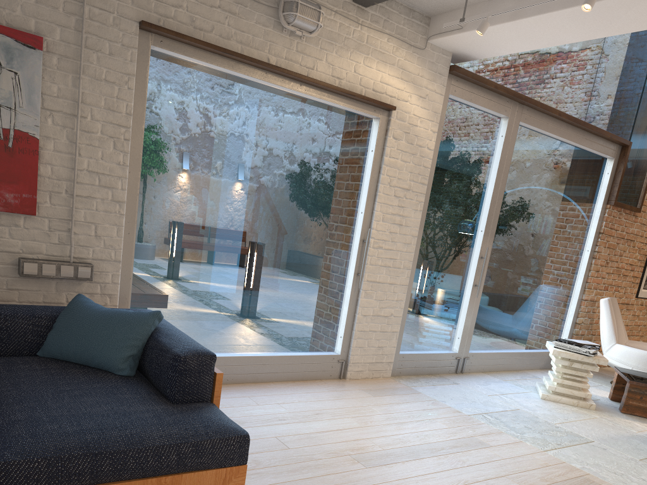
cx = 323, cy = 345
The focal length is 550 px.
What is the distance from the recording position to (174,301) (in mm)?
3925

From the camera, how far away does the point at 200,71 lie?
3605 millimetres

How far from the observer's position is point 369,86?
425 centimetres

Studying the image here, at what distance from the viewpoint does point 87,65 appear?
3152 mm

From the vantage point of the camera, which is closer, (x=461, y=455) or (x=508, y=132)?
(x=461, y=455)

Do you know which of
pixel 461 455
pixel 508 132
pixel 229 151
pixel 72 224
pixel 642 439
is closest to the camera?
pixel 72 224

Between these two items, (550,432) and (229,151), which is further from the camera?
(550,432)

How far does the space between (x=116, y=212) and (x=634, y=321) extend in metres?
7.04

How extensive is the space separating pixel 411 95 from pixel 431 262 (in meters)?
1.50

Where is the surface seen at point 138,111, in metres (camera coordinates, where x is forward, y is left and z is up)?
(3.40, 1.14, 1.44)

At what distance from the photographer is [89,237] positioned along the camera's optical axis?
11.2 feet

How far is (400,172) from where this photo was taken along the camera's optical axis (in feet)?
15.2

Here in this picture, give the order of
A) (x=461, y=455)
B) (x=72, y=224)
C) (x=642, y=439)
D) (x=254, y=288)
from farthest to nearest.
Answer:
(x=642, y=439), (x=254, y=288), (x=461, y=455), (x=72, y=224)

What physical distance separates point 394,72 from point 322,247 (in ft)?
4.83

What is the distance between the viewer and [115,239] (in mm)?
3495

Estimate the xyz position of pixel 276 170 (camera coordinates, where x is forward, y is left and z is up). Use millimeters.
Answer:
(4096, 350, 1301)

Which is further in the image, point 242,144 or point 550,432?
point 550,432

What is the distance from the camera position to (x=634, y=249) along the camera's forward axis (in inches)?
281

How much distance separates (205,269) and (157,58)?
1370mm

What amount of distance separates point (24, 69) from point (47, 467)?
226 cm

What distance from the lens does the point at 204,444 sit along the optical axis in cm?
231

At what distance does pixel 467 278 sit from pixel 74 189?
12.4 feet

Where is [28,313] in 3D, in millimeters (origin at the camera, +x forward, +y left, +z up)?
(2943, 1575, 169)
